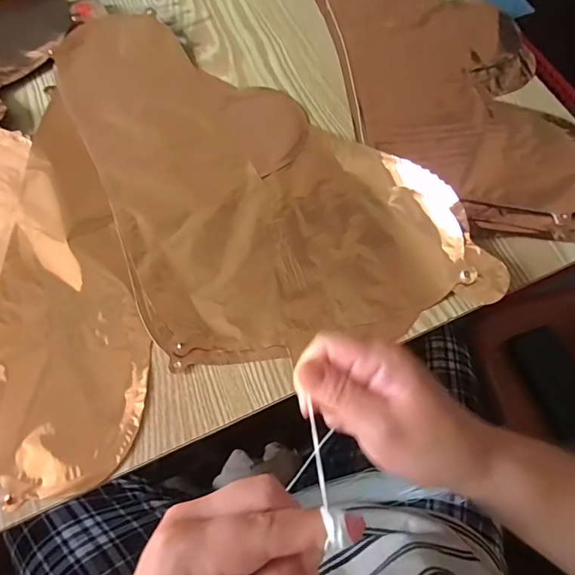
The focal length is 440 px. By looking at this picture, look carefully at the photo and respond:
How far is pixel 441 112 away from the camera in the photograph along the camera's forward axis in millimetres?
440

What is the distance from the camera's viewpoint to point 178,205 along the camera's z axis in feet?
1.242

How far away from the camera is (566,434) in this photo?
67.4 cm

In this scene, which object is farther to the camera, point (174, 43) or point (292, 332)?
point (174, 43)

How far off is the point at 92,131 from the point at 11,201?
0.311 ft

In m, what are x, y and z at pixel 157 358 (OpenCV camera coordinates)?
(-0.097, 0.053, 0.328)

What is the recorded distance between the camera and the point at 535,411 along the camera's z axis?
70.1 centimetres

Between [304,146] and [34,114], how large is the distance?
258 mm

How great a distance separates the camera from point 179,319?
339 mm

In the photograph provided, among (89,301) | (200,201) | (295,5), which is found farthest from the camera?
(295,5)

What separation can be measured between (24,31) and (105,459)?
426 mm

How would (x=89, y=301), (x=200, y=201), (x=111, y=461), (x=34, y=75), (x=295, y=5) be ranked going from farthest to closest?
(x=295, y=5), (x=34, y=75), (x=200, y=201), (x=89, y=301), (x=111, y=461)

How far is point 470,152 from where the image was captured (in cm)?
42.2

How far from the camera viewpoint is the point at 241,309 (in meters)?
0.348

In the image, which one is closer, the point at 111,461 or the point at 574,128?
the point at 111,461

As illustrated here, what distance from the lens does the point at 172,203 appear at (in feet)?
1.243

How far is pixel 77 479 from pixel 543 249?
407 millimetres

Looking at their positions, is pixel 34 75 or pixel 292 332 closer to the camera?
pixel 292 332

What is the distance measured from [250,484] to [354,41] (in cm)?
44.8

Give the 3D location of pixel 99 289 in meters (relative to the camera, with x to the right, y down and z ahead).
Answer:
(-0.149, 0.002, 0.345)

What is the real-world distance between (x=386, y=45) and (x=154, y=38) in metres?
0.244

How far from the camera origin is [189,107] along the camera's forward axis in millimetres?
415

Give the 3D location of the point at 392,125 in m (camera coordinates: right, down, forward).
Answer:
(0.102, -0.158, 0.430)
